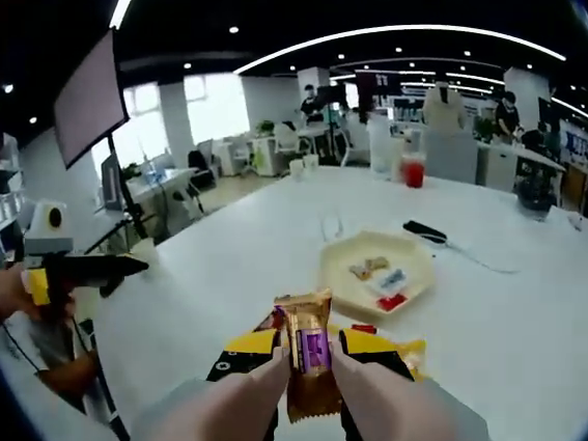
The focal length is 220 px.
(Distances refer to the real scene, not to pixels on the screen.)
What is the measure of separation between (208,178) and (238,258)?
1985mm

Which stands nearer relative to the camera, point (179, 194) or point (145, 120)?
point (179, 194)

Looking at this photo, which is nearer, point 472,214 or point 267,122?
point 472,214

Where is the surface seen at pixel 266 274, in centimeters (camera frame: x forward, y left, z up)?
(43.4, 5.8, -10.9)

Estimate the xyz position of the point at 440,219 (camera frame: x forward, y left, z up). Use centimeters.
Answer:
(50.7, -40.0, 0.6)

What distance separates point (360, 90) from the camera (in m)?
2.369

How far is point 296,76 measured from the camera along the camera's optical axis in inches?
239.35

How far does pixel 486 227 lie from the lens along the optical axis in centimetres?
42.5

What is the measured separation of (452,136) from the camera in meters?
1.127

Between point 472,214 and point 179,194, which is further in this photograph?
point 179,194

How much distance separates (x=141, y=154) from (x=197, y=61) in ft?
7.715

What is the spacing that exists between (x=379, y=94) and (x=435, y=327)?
9.529 ft

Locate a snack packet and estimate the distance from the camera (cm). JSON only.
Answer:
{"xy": [308, 355], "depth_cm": 10.2}

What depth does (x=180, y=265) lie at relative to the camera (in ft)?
1.676

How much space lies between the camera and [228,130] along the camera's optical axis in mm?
5119

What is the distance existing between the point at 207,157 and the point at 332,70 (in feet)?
17.298

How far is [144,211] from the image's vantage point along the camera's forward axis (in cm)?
329.2

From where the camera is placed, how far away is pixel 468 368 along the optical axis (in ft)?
0.550
